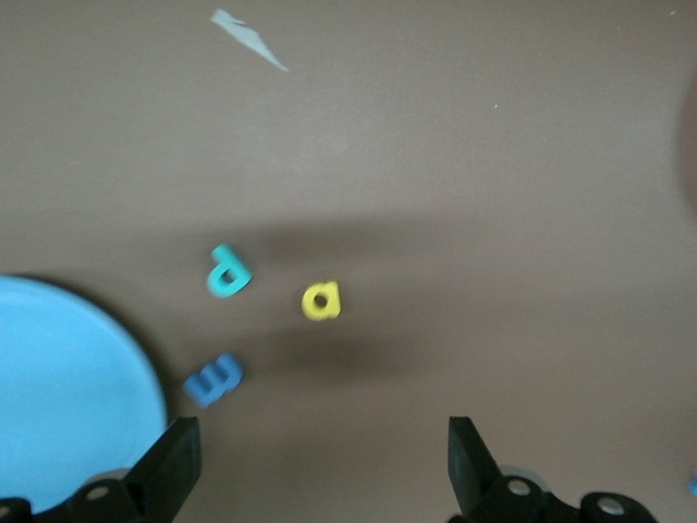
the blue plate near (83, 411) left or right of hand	Left.
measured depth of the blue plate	29 cm.
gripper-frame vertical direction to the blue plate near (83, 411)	Down.
